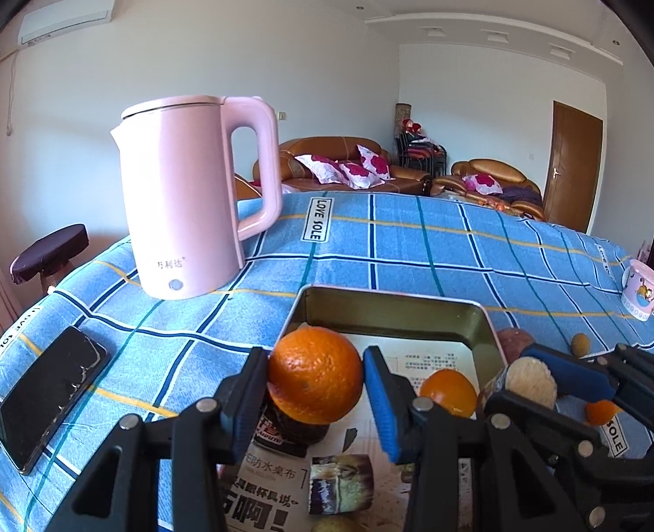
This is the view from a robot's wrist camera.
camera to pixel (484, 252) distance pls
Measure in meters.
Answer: About 0.345 m.
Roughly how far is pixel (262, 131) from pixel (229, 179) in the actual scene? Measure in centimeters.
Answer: About 6.4 cm.
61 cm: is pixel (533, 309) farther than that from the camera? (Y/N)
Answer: N.
